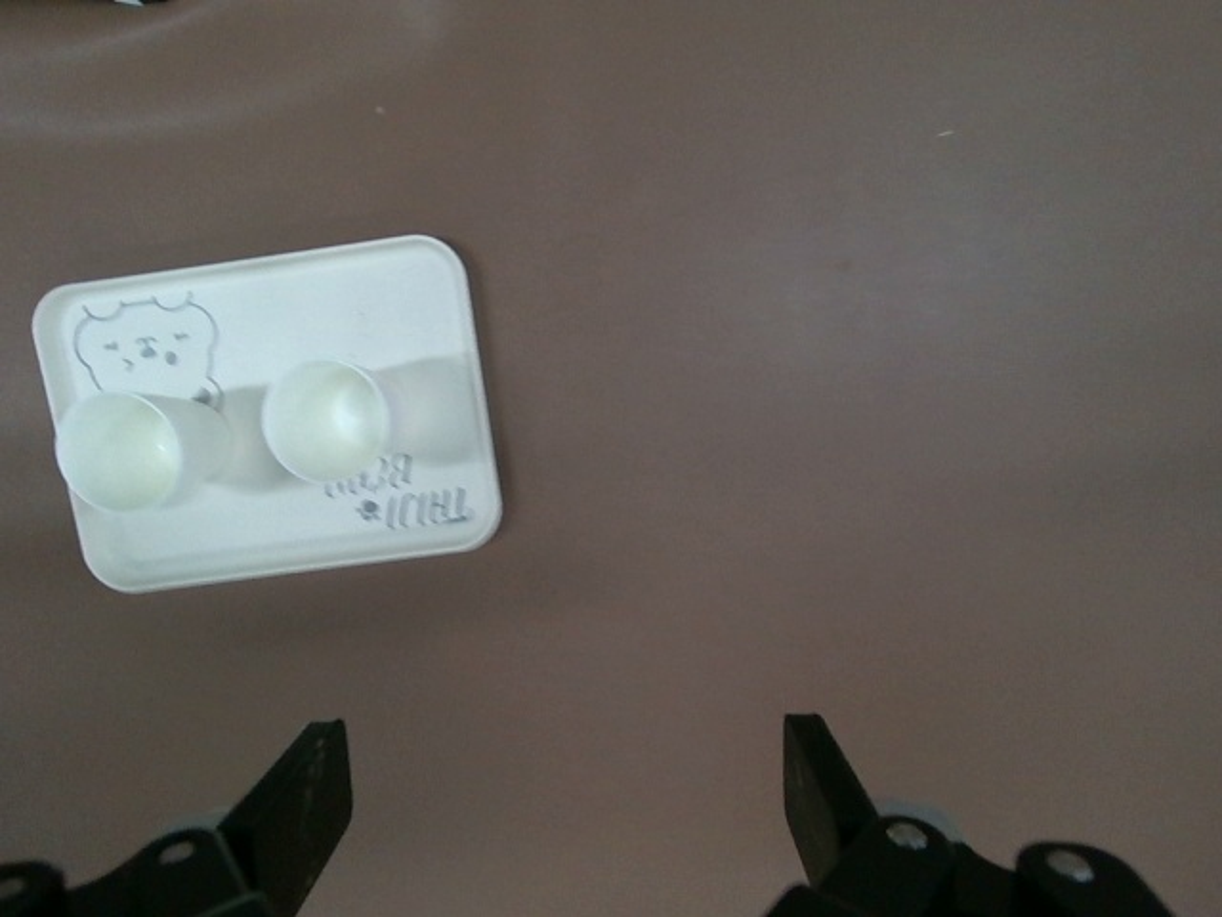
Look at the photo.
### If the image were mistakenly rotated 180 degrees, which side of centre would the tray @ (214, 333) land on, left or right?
Right.

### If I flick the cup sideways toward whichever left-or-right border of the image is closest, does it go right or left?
Left.

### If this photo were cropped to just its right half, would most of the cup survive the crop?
No.

